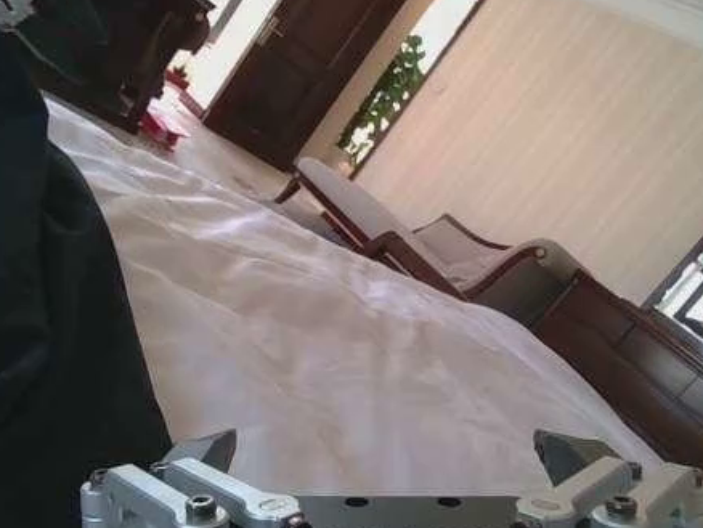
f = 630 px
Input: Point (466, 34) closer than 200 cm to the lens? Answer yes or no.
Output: no
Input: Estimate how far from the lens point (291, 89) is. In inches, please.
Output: 207.5 in, roughly.
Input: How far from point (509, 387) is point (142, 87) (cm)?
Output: Roughly 315.6 cm.
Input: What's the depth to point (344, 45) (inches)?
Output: Around 208.3 in.
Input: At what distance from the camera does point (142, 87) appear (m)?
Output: The camera is 3.540 m from point (142, 87).
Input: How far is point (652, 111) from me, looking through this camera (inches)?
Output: Depth: 144.7 in.
